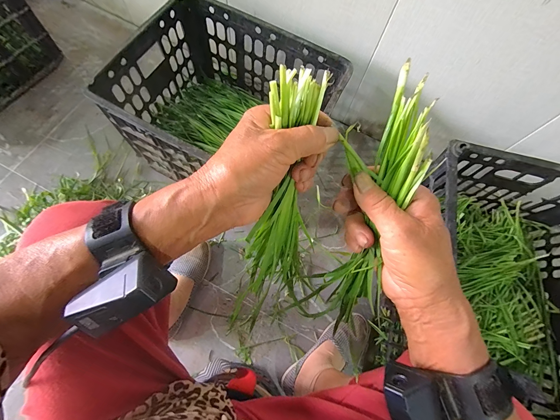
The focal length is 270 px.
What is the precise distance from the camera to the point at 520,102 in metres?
0.573

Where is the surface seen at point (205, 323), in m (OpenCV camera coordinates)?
(-0.172, 0.261, 0.626)

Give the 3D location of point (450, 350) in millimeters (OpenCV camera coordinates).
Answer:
(126, 104, 201)

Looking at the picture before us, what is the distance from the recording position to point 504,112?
0.606 meters

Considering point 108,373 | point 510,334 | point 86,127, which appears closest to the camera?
point 108,373

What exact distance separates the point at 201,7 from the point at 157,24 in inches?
4.79

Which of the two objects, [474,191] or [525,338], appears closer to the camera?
[525,338]

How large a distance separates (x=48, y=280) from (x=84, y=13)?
1.058 m

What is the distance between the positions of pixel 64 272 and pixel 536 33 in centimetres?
75.2

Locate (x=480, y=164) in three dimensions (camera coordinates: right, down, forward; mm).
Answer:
(398, -91, 538)

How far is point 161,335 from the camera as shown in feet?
1.140

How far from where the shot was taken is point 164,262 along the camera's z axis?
217 millimetres

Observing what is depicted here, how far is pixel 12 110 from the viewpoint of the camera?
2.453 feet

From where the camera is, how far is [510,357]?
531 millimetres

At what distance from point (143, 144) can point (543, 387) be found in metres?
0.973

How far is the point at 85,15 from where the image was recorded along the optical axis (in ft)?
2.832

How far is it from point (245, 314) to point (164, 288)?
0.498 metres

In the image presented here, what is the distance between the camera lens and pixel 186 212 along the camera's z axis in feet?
0.641

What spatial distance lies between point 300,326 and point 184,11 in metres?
0.782

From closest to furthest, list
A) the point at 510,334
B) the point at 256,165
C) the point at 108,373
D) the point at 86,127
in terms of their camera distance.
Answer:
1. the point at 256,165
2. the point at 108,373
3. the point at 510,334
4. the point at 86,127

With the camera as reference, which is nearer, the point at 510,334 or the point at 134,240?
the point at 134,240

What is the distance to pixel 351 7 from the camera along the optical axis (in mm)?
569

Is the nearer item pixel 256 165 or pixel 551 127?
pixel 256 165
